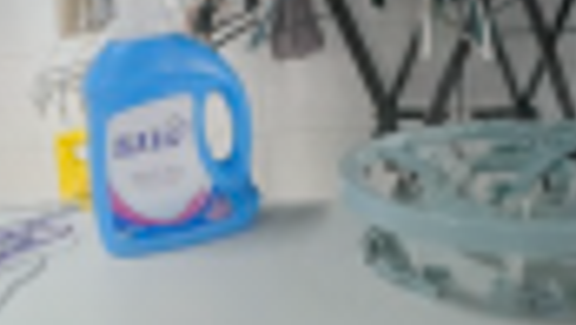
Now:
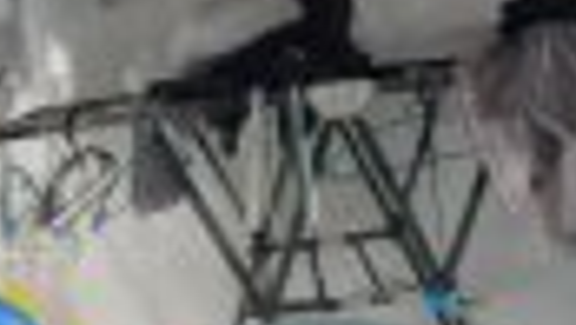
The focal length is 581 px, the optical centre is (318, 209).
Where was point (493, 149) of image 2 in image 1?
out of view
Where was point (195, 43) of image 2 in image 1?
out of view
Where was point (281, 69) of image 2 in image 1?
out of view
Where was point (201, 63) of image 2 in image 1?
out of view
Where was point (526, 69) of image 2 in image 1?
out of view
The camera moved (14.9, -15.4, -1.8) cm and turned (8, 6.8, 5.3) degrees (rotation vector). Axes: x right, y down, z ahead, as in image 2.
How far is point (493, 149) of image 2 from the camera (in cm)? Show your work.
Same point in image 1: out of view, so can't triangulate
Estimated depth ≈ 102.3 cm
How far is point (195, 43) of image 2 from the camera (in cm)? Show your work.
Same point in image 1: out of view, so can't triangulate
Estimated depth ≈ 126.6 cm
